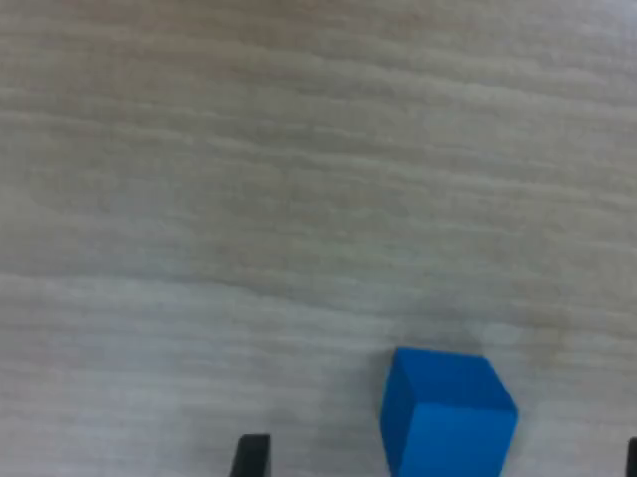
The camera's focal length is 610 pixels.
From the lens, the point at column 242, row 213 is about 14.8 cm away.
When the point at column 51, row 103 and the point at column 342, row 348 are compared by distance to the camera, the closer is the point at column 51, row 103.
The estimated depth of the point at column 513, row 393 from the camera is 17.1 cm.
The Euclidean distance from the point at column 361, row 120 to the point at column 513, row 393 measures 8.8 cm.
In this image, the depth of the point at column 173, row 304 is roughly 15.7 cm.
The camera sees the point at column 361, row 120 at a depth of 14.1 cm.
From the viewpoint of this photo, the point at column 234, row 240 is 15.1 cm away.
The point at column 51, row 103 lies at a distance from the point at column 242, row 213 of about 4.9 cm.
